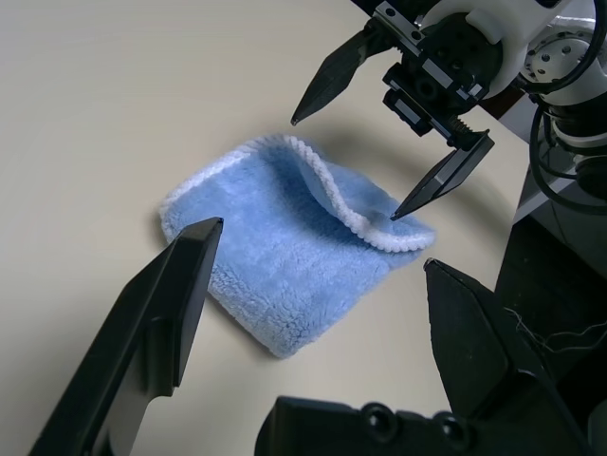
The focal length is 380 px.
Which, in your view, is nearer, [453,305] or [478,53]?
[453,305]

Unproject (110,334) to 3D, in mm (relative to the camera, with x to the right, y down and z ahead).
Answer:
(-38, 21, 73)

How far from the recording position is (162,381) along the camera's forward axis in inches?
3.41

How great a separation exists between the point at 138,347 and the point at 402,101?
240mm

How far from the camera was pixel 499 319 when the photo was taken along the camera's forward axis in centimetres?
9.1

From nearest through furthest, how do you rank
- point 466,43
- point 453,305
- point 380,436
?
point 380,436, point 453,305, point 466,43

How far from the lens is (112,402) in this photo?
0.210ft

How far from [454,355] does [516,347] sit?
0.022m

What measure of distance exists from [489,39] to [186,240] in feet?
0.774

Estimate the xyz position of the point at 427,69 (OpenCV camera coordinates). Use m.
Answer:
(0.080, -0.103, 0.239)

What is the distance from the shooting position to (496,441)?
61 mm

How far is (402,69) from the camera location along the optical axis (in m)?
0.253

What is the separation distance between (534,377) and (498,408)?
0.014 meters

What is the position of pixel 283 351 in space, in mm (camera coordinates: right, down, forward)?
(-12, 70, 215)

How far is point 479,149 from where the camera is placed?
24.8 centimetres

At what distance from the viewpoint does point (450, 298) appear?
111 mm

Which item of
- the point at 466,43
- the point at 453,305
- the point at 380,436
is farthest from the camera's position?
the point at 466,43

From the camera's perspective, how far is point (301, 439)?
5.7cm

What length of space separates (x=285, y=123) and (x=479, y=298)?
0.929ft

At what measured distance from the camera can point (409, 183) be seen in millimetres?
366

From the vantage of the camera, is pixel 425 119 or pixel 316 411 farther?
pixel 425 119

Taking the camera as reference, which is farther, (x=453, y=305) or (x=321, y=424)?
(x=453, y=305)
